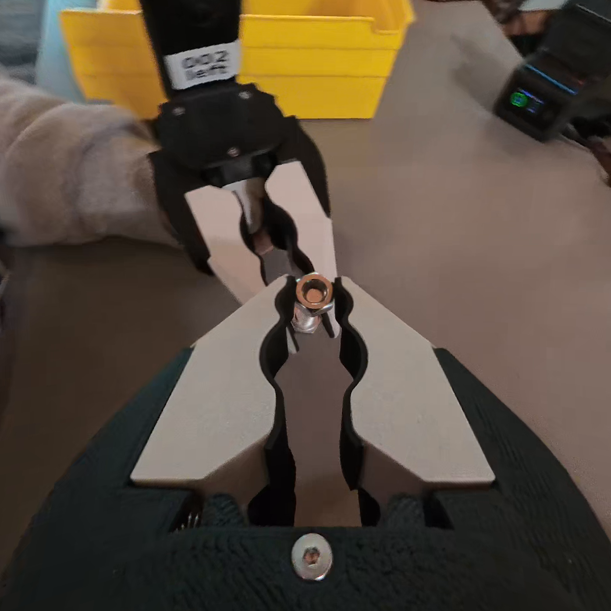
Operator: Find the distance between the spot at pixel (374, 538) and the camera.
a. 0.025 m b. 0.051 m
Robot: b.
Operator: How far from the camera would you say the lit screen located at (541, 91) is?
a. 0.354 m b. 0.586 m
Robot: a.
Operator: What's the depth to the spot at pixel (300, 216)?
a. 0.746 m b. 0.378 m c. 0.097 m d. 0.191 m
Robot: d.
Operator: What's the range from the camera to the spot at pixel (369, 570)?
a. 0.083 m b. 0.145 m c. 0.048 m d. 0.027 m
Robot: c.
